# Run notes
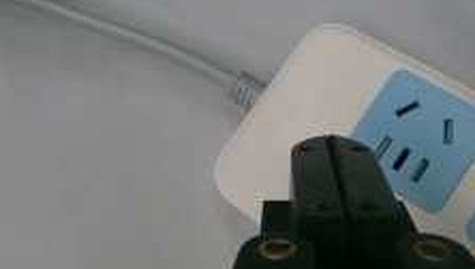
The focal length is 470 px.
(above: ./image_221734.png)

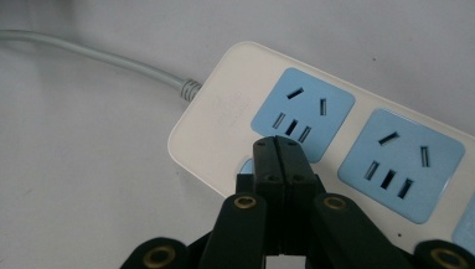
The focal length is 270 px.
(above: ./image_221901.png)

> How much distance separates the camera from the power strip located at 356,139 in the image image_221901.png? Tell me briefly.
Maybe 4.1 in.
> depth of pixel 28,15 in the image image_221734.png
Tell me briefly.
Close to 9.7 in.
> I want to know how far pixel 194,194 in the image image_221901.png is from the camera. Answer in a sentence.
I'd estimate 5.9 in.
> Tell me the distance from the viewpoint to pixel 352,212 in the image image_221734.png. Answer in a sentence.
The camera is 2.8 in from pixel 352,212 in the image image_221734.png.
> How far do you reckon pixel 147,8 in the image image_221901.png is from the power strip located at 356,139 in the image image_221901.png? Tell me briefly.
About 7.1 in.
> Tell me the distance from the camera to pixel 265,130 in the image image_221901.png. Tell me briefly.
Approximately 4.6 in.
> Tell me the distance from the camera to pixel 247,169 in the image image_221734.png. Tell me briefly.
5.9 in from the camera.
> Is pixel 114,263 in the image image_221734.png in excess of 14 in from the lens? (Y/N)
N
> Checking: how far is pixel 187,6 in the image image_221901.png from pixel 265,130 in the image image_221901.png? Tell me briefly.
Just about 5.0 in.
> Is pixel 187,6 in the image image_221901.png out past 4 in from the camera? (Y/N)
Y
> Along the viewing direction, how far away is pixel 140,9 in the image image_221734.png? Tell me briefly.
Looks like 8.8 in.
